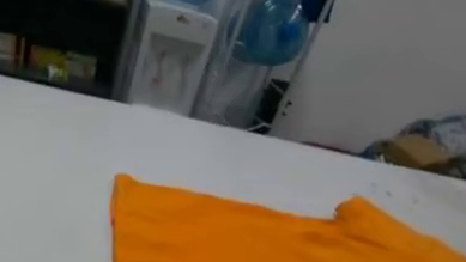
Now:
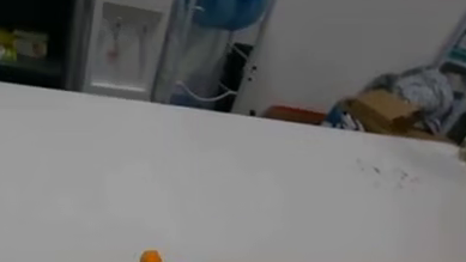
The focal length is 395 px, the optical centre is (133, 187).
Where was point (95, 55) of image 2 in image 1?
[139, 80]
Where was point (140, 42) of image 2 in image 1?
[182, 71]
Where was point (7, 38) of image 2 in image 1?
[60, 59]
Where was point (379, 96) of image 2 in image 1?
[415, 140]
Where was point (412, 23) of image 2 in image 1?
[453, 72]
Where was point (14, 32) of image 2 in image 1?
[67, 54]
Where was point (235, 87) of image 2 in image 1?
[269, 120]
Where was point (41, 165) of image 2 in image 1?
[96, 156]
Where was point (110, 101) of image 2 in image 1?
[154, 114]
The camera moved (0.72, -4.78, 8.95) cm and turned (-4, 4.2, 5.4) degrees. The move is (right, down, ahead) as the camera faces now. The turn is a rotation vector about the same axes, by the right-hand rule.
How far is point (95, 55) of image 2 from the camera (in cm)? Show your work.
Match in image 1: (139, 80)
Lens distortion: small
Corrected for the turn = (139, 80) rotated by (4, -4.2, -5.4) degrees = (98, 51)
Disparity in y = 51 − 55 = -4 px, too small to triangulate
Depth ≈ 155.9 cm
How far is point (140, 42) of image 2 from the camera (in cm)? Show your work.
Match in image 1: (182, 71)
Lens distortion: small
Corrected for the turn = (182, 71) rotated by (4, -4.2, -5.4) degrees = (141, 38)
Disparity in y = 38 − 42 = -4 px, too small to triangulate
Depth ≈ 157.0 cm
